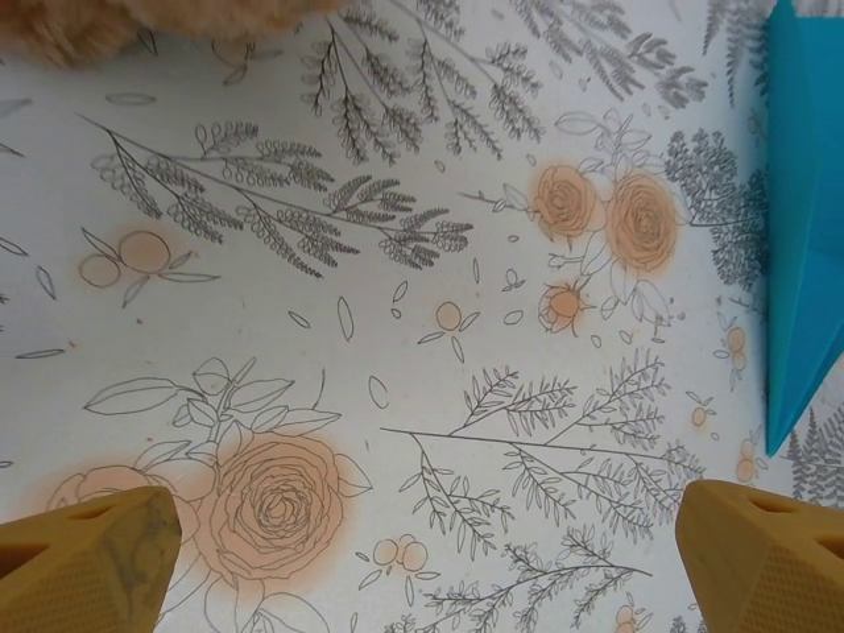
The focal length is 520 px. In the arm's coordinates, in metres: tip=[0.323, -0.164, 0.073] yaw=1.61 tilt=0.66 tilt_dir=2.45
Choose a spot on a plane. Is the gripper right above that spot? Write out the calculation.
Plane: at (805, 198)
Spot straight below the gripper: (324, 444)
Offset right in the image ~ 0.205 m
Offset up in the image ~ 0.086 m
Image right, in the arm's axes = (cos(yaw), sin(yaw)) = (cos(1.61), sin(1.61)) = (-0.039, 0.999)
Image up, in the arm's axes = (-sin(yaw), cos(yaw)) = (-0.999, -0.039)
Move = offset right * image right + offset up * image up = 0.205 * (-0.039, 0.999) + 0.086 * (-0.999, -0.039) = (-0.094, 0.201) m
Goal = tip + move = (0.323, -0.164) + (-0.094, 0.201) = (0.229, 0.037) m
Distance to move = sqrt((-0.094)**2 + 0.201**2) = 0.222 m
Lined up (within 0.02 m)? 0.222 >= 0.02, so no
